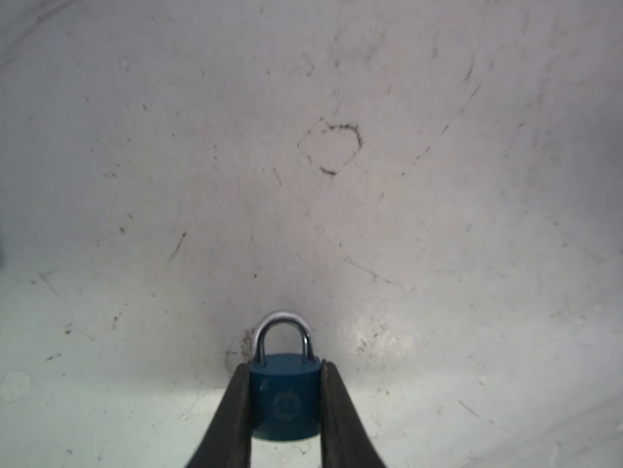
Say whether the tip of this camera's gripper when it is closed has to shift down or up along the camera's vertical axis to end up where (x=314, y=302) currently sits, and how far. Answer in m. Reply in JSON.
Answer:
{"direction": "up", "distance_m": 0.023}

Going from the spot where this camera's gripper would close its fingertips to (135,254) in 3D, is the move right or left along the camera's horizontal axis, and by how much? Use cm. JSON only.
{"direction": "left", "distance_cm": 6.2}

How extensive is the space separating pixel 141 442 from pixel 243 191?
0.113 m

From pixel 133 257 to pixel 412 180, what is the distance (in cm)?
11.6

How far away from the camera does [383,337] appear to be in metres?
0.116

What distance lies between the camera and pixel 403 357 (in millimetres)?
118

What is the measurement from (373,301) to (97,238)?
0.115 meters

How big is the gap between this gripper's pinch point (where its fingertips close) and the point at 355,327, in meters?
0.037

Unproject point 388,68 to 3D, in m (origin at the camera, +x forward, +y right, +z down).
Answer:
(0.103, 0.029, -0.059)

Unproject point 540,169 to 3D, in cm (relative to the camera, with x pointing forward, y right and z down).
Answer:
(11.4, 9.1, -2.4)

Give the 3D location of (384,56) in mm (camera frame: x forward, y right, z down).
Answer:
(102, 27, -63)

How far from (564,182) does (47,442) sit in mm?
241

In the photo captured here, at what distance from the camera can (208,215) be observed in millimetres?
102

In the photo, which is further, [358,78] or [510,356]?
[510,356]

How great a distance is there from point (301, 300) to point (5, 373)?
0.129 meters

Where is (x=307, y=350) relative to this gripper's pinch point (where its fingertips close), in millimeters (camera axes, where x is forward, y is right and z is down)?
(0, 8, -11)

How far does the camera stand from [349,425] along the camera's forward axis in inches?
2.66

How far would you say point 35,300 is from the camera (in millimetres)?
98

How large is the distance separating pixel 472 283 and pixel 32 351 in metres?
0.187

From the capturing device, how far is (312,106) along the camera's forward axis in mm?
102

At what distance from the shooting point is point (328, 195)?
106 millimetres

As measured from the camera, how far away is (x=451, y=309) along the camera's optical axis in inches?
4.63

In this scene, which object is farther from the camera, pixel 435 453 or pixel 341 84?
pixel 435 453

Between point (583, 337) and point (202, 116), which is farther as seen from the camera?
point (583, 337)

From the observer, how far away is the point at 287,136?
102 mm
